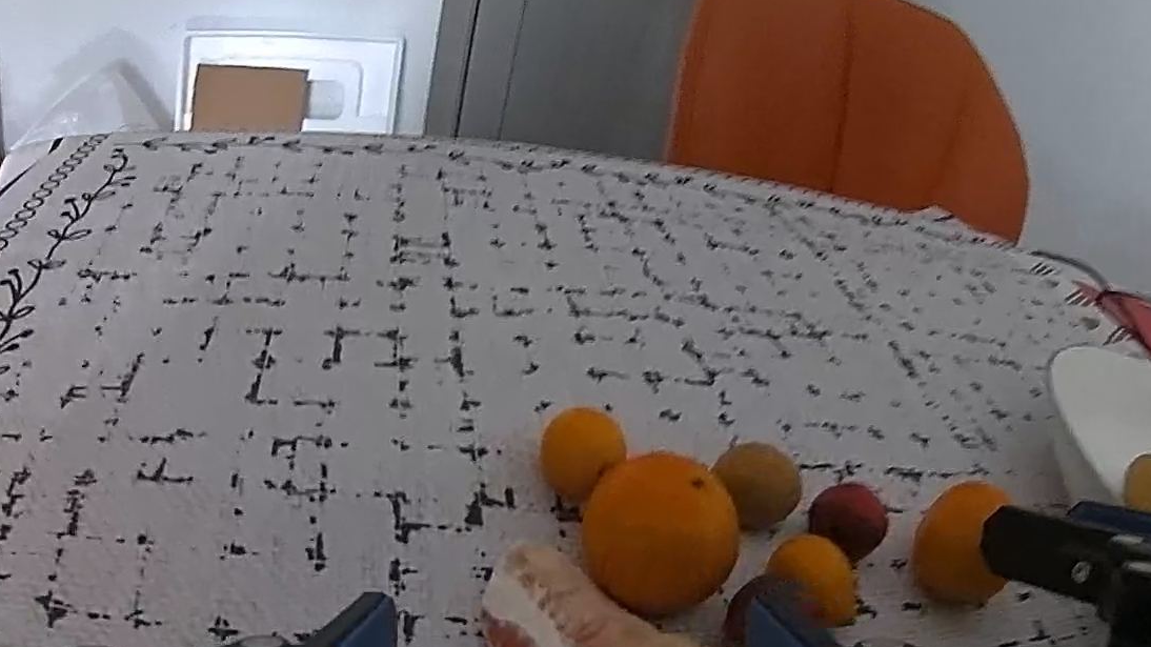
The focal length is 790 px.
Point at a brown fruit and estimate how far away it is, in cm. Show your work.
Pixel: (767, 485)
Endpoints: (743, 444), (780, 521)
Apparent size = √((780 - 743)² + (521 - 444)²) = 85 px
Real size ≈ 2.6 cm
Distance = focal length · real size / apparent size = 790 · 2.6 / 85 = 24.2 cm
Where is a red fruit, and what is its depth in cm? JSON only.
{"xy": [848, 514], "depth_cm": 22.2}
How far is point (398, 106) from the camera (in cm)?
154.8
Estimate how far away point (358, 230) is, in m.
0.331
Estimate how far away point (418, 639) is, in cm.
18.0
